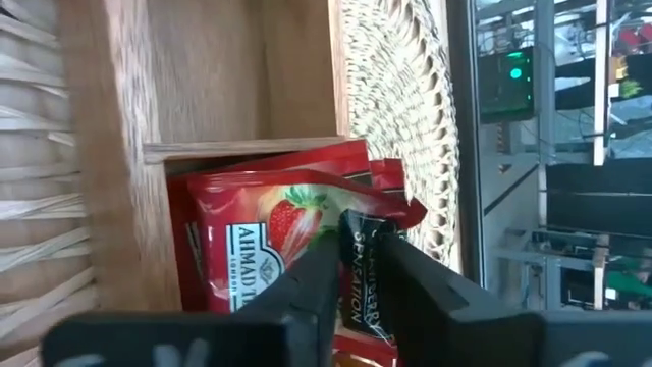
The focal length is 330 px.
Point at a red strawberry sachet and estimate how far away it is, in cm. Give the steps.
Pixel: (268, 212)
Endpoints: (203, 245), (424, 208)
Apparent size = √((424 − 203)² + (245 − 208)²) = 224 px
Physical size ≈ 6.5 cm
Distance = focal length × physical size / apparent size = 330 × 6.5 / 224 = 9.6 cm
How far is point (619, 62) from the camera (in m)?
2.141
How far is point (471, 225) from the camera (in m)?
0.357
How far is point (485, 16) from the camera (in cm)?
237.5
